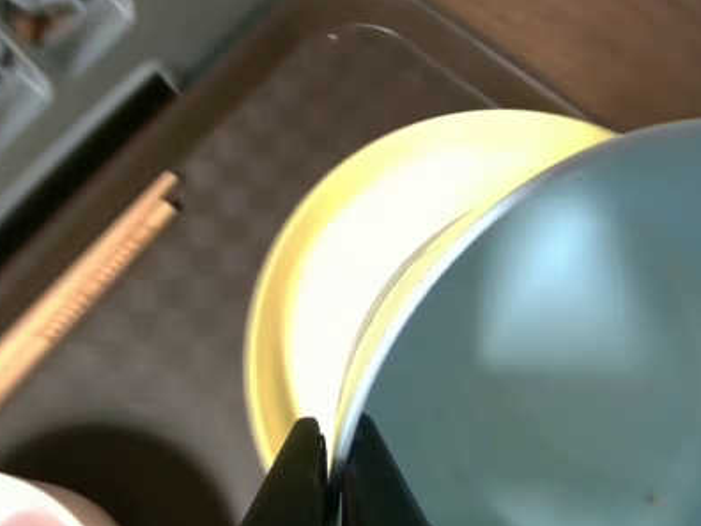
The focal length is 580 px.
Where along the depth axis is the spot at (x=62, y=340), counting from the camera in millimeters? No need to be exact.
228 millimetres

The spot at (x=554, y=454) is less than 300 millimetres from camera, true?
Yes

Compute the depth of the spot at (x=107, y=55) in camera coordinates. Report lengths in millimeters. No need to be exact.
202 millimetres

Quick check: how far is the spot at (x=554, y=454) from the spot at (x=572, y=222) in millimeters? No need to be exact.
54 millimetres

